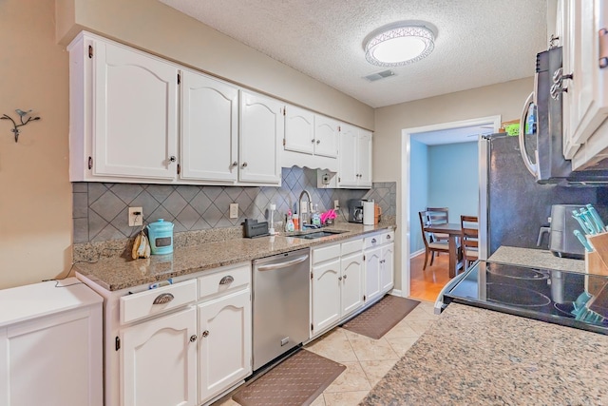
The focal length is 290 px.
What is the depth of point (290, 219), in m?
2.883
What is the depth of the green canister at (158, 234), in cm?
181.7
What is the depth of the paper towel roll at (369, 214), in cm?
346.7
